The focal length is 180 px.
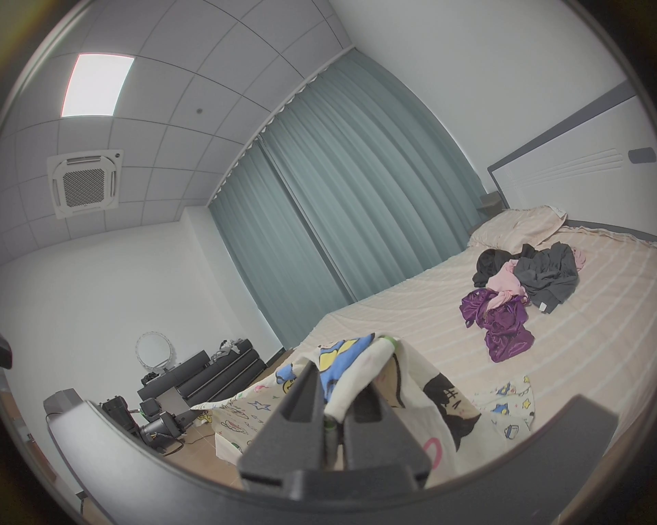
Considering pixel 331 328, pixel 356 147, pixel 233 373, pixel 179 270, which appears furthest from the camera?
pixel 179 270

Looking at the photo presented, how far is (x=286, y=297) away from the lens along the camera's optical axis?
2.435 m

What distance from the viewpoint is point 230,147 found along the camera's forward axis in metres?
1.999

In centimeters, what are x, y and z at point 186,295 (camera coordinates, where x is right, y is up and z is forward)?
(-215.8, -49.3, 224.5)

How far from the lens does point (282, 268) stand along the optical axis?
233.6 centimetres

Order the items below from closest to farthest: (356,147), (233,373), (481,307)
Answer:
1. (481,307)
2. (356,147)
3. (233,373)

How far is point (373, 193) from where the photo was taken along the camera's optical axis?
5.450ft

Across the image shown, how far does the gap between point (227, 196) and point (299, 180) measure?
56.82 inches

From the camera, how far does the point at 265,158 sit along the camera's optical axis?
6.849 feet

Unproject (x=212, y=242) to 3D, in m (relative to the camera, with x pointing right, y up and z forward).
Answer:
(-1.906, 0.343, 2.611)

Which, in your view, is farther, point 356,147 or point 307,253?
point 307,253

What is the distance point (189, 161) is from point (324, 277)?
7.697 ft

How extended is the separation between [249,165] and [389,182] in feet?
6.376

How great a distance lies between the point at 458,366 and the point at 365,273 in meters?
1.495

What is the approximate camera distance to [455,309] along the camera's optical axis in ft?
2.176

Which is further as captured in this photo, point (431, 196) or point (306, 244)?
point (306, 244)

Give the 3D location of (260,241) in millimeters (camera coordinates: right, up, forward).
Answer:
(-944, 297, 2402)

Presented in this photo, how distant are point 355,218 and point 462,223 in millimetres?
1082

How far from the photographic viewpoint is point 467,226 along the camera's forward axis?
1436 millimetres

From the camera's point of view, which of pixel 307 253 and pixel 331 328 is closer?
pixel 331 328

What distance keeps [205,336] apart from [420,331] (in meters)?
2.785

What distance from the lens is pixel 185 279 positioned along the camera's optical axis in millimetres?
2328

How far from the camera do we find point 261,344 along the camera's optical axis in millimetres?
2500
